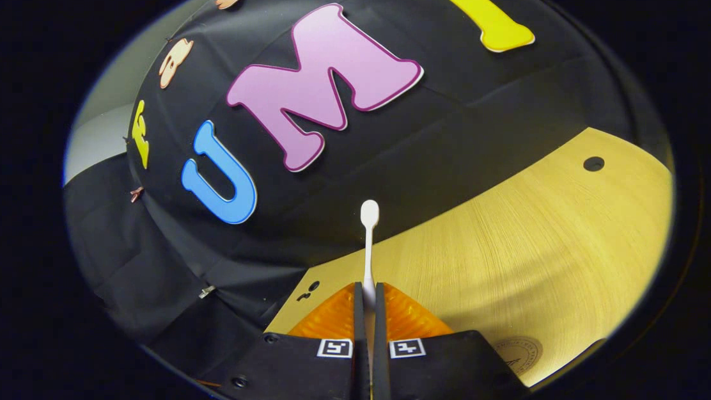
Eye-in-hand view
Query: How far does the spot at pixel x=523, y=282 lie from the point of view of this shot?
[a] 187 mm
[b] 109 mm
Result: a
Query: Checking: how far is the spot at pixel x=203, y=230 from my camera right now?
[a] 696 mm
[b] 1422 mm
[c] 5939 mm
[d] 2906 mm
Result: a
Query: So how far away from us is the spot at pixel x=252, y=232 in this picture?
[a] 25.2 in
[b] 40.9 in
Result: a
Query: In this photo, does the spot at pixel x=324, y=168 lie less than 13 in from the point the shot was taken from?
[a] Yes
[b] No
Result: b
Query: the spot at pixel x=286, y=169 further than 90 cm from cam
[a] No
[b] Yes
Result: a
